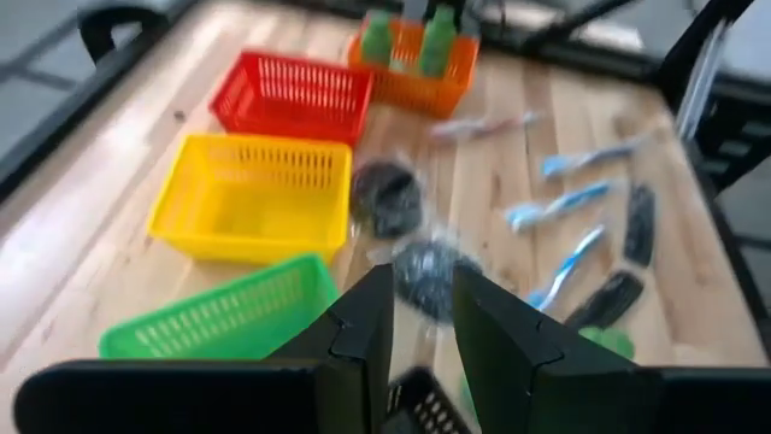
Operator: If I flick the yellow basket at (x=253, y=204) sideways toward whichever left-or-right border of the image is closest, does it go left or right? Answer in JSON.
Robot: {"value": "left"}
Operator: After the wrist spins the camera 180 degrees about its viewing axis, where does the green basket at (x=239, y=320) appear, left or right? Answer in JSON.
Robot: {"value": "right"}
Operator: Which vertical line of a 3x3 composition grid lies closer to the green basket at (x=239, y=320): right or left? Answer in JSON.
Robot: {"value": "left"}
